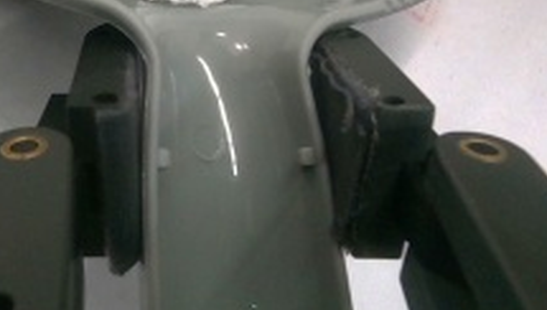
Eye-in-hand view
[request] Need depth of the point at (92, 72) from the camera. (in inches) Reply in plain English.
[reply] That's 3.2 inches.
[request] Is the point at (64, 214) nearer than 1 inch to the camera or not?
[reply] No
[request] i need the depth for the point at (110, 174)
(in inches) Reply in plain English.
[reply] Somewhere near 3.0 inches.
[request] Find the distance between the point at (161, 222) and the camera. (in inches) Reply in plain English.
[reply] Maybe 3.2 inches.
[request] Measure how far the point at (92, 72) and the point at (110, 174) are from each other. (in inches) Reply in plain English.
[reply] It's about 0.7 inches.
